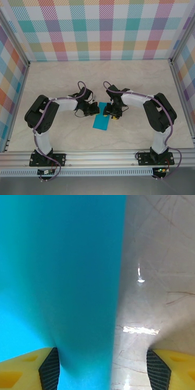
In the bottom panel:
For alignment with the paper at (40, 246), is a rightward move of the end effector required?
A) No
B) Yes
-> A)
